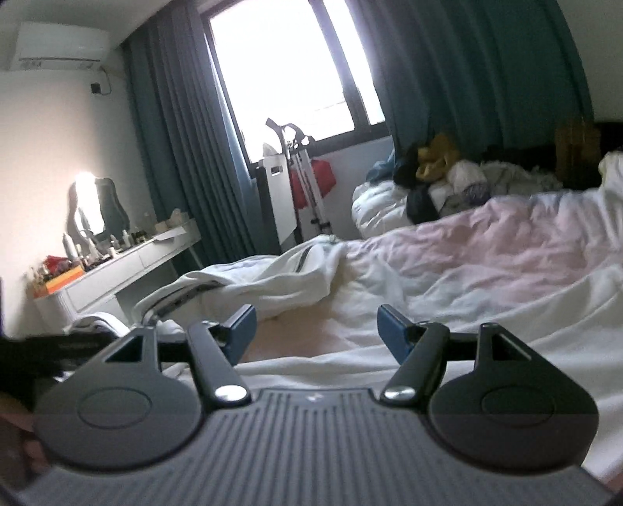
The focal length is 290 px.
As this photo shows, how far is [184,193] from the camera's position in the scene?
2.007 metres

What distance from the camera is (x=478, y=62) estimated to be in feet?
4.014

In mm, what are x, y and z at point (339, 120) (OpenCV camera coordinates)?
(150, -813, 1784)

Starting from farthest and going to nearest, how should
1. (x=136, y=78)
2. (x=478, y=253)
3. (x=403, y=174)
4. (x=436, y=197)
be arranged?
(x=136, y=78), (x=403, y=174), (x=436, y=197), (x=478, y=253)

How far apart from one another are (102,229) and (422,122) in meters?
2.087

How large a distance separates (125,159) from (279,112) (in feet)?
4.150

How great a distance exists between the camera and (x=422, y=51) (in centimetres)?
127.8

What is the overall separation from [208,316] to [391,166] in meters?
1.224

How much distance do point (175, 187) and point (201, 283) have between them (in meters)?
1.808

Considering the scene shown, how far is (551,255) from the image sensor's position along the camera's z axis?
1.164 ft

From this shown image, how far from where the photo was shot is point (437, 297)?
0.409 meters

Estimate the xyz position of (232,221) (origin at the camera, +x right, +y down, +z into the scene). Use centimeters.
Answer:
(-58.7, -15.2, 193.9)

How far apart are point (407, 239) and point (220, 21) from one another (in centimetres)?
224.2

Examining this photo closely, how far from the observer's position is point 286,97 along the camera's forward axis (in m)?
1.804

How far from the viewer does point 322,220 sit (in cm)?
152.2

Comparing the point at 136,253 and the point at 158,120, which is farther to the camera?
the point at 158,120

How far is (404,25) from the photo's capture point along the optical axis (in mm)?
1237

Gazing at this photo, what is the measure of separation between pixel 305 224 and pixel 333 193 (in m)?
0.273

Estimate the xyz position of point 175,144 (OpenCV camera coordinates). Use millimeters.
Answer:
(-1053, -738, 1873)

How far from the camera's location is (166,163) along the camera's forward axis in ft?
6.417

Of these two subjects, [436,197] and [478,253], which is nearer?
[478,253]

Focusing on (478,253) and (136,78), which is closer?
(478,253)

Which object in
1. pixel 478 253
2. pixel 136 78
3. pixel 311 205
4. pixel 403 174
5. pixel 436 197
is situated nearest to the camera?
pixel 478 253
